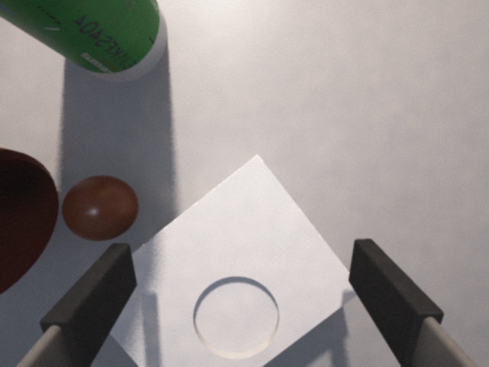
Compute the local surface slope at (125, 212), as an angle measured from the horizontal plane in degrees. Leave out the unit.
66
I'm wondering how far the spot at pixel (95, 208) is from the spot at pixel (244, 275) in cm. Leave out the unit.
9
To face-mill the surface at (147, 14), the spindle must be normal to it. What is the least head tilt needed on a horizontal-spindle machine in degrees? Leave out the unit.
0
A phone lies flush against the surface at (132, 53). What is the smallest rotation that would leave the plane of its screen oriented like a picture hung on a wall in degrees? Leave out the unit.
0
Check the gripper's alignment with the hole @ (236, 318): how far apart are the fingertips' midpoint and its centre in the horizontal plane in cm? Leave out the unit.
4
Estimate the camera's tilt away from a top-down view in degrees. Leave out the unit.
4
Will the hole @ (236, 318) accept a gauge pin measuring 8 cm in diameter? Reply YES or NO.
NO.
